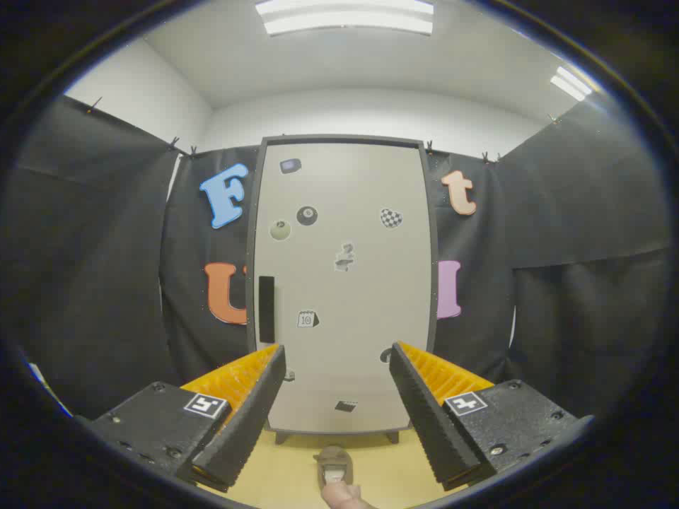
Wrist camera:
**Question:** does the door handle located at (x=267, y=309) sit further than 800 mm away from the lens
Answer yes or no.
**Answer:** no

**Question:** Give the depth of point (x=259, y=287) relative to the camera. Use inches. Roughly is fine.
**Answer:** around 16 in

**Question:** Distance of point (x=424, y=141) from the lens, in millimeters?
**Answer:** around 1196 mm

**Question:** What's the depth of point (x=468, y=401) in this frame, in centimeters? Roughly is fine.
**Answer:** around 6 cm

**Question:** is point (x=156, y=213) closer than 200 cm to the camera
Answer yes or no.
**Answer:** yes

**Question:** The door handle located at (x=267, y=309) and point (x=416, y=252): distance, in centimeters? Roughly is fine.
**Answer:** around 31 cm

